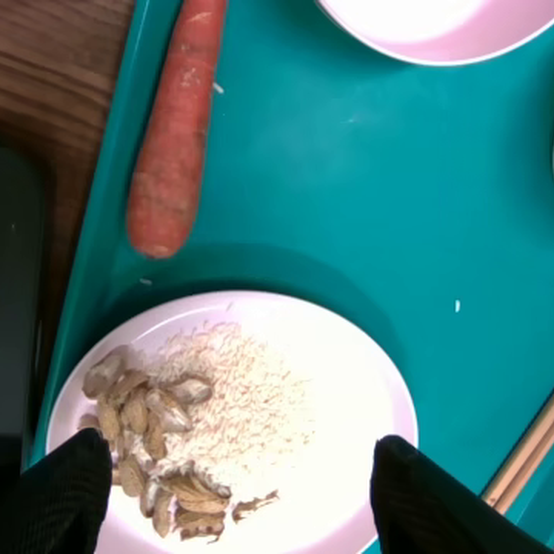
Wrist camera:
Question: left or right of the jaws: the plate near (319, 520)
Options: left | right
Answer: right

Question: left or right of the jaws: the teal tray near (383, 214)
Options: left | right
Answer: right

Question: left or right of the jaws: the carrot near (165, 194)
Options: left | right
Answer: left

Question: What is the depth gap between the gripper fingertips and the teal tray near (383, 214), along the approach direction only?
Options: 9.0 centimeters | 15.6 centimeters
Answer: 15.6 centimeters

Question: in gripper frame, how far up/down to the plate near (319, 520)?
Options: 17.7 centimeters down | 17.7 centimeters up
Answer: 17.7 centimeters down

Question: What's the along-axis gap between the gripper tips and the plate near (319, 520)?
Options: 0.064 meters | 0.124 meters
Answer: 0.124 meters

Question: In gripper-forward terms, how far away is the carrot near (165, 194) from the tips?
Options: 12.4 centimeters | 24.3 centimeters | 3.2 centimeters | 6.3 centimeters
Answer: 12.4 centimeters

